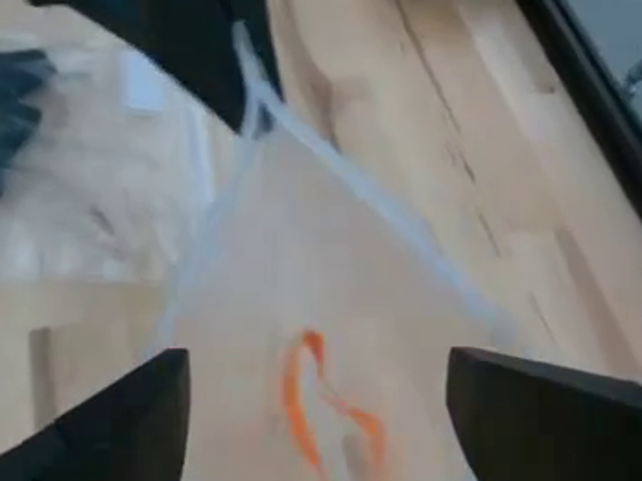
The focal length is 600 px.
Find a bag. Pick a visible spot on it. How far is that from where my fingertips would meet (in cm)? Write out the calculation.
Where the fingertips would meet: at (320, 371), depth ~ 10.9 cm
Bag: at (321, 310), depth ~ 30.1 cm
Forward = object depth - fingertip depth = 30.1 - 10.9 = 19.2 cm
Right of the fingertips ~ 1.9 cm
Down from the fingertips ~ 0.2 cm
Straight-line distance = sqrt(forward**2 + right**2 + down**2) = sqrt(19.2**2 + 1.9**2 + 0.2**2) = 19.3 cm
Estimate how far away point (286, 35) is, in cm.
38.7
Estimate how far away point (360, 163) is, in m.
0.35
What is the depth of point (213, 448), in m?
0.26
